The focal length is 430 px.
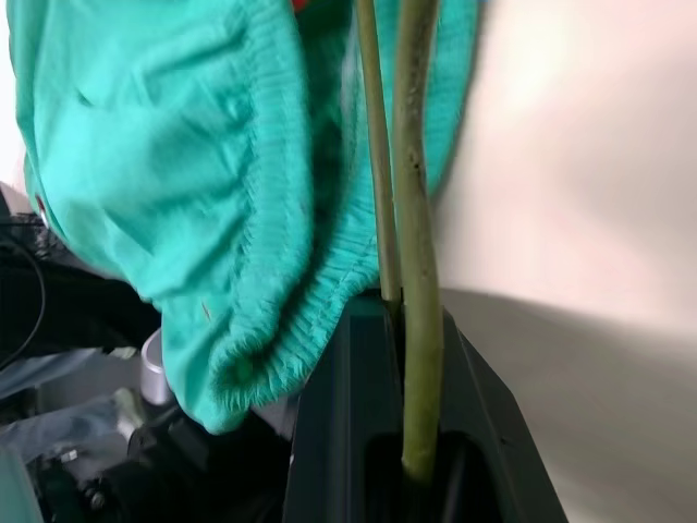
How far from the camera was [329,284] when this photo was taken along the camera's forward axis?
9.3 cm

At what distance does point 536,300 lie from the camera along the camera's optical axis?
8.9 cm

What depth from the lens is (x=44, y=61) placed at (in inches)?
6.85

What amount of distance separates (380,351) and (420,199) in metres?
0.03

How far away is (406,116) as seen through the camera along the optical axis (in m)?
0.06

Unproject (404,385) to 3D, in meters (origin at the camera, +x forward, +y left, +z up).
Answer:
(0.061, -0.009, -0.017)

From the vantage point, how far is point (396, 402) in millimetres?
61

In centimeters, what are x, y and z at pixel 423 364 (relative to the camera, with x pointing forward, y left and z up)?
(6.0, -1.1, -1.4)

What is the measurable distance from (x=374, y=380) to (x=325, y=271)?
0.04 m

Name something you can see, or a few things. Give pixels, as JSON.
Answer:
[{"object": "waistband", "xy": [277, 184]}]

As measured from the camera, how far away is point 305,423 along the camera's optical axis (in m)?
0.06

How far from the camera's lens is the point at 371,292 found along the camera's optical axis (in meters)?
0.08

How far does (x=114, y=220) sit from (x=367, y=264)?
8.2 cm

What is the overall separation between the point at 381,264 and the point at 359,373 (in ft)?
0.08

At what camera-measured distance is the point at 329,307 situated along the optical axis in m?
0.09
